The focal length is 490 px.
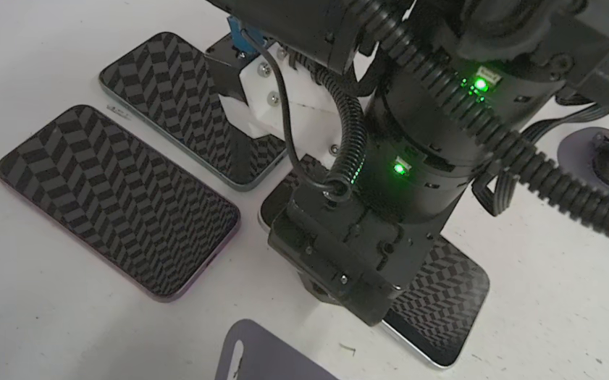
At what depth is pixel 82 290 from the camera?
0.308 metres

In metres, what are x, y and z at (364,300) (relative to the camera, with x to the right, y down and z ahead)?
(0.031, 0.049, 0.235)

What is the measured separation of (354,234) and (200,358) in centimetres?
12.6

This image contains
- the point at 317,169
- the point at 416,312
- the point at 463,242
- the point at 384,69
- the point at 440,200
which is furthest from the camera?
the point at 463,242

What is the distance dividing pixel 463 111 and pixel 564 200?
0.034 metres

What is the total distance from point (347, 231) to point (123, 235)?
16.4 cm

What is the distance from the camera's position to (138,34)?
1.362 ft

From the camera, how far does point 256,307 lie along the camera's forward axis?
1.002ft

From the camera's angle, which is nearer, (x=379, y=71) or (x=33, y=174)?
(x=379, y=71)

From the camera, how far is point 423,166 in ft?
0.599

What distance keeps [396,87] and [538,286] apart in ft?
0.714

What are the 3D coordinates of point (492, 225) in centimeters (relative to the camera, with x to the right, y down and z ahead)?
(13.7, 2.4, 34.2)

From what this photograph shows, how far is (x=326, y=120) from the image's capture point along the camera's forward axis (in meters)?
0.225

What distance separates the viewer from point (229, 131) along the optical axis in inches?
14.29

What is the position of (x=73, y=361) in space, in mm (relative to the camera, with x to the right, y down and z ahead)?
(-121, 85, 288)

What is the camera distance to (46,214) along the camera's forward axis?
13.01 inches

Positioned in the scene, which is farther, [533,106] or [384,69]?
[384,69]

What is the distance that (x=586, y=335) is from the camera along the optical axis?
30.4 cm

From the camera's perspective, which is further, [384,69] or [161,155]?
[161,155]

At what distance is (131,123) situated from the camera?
0.371m

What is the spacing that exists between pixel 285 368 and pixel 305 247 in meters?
0.052

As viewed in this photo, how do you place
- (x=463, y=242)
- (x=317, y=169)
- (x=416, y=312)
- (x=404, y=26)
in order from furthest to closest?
(x=463, y=242)
(x=416, y=312)
(x=317, y=169)
(x=404, y=26)

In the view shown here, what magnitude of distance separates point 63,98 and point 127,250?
0.135m
